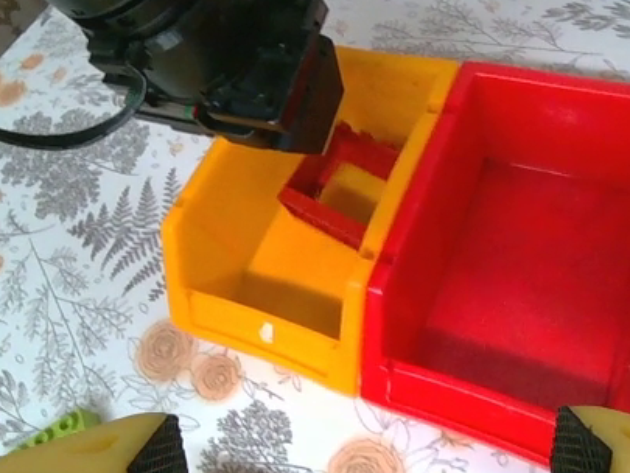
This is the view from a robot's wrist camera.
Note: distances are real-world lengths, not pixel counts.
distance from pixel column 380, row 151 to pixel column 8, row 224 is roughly thirty centimetres
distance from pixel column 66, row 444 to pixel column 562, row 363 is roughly twenty-seven centimetres
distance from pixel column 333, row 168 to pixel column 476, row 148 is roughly ten centimetres
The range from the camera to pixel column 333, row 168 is forty centimetres.
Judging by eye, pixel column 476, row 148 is thirty-four centimetres from the camera.
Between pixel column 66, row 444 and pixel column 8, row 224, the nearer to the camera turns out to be pixel column 66, row 444.
